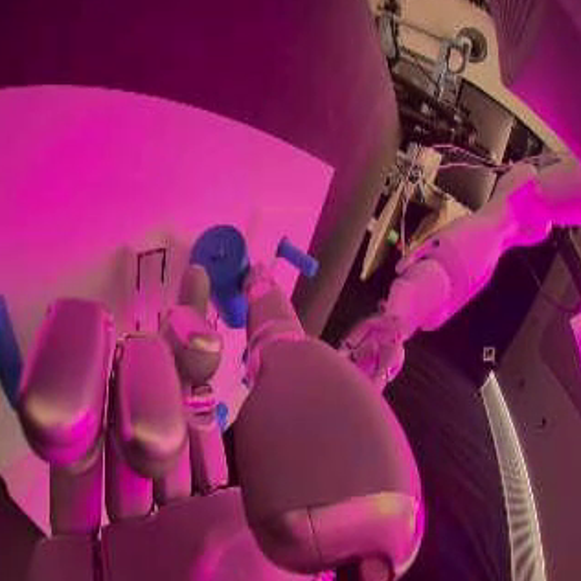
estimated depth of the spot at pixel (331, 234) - 17.7 in
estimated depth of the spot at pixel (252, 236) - 8.8 in
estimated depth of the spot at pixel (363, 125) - 14.6 in
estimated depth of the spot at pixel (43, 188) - 2.6 in
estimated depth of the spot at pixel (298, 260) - 10.1 in
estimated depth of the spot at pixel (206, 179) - 6.0 in
